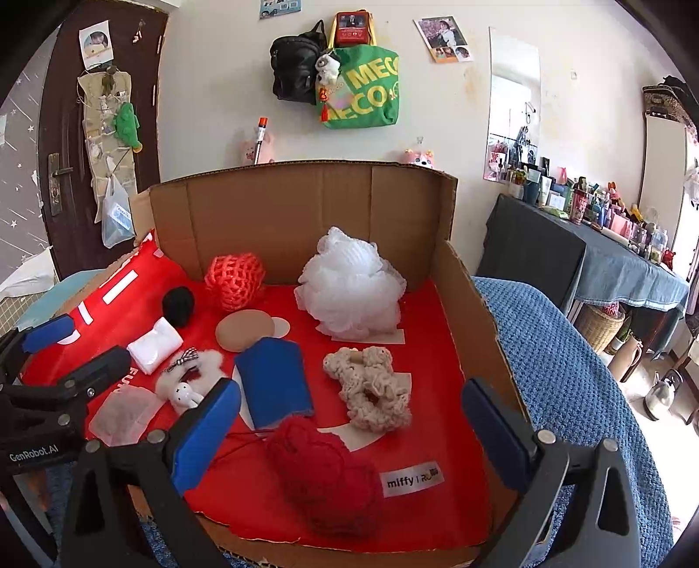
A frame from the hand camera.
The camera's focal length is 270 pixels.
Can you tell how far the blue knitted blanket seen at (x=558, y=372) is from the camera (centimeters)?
About 19.1 centimeters.
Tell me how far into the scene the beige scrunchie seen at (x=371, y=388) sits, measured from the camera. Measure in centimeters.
About 15.6 centimeters.
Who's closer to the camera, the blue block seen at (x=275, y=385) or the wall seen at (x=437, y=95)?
The blue block.
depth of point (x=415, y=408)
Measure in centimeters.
About 17.0 centimeters.
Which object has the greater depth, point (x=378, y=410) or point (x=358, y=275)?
Point (x=358, y=275).
